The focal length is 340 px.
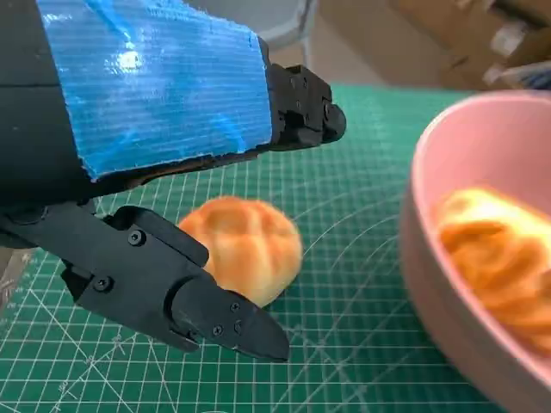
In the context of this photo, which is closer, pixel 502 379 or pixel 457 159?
pixel 502 379

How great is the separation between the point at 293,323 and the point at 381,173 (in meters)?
0.152

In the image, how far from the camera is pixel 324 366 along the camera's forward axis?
0.185 metres

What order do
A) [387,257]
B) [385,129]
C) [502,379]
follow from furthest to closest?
[385,129]
[387,257]
[502,379]

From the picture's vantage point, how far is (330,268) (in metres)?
0.224

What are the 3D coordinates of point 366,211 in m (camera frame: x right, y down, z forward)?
(0.070, 0.002, 0.258)

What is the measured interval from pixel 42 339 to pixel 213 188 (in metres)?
0.141

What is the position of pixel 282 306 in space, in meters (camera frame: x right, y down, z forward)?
(0.005, 0.059, 0.205)

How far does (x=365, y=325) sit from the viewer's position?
20.2 cm

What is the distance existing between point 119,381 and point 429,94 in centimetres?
38.2

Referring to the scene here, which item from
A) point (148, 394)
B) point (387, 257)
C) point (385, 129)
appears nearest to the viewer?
point (148, 394)

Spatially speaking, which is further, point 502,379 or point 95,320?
point 95,320

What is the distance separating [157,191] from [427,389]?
0.708ft

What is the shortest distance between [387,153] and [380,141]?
16 mm

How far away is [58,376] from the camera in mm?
171

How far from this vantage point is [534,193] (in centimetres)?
23.1

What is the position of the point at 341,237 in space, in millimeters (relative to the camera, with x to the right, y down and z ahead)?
(48, 20, 241)

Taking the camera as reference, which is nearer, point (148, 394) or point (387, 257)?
point (148, 394)

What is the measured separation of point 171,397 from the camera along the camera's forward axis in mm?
170

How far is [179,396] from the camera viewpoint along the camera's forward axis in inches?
6.72

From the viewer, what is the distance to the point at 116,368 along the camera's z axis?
176 mm

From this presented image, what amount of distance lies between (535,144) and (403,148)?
103 mm

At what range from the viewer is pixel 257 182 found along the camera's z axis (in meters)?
0.266
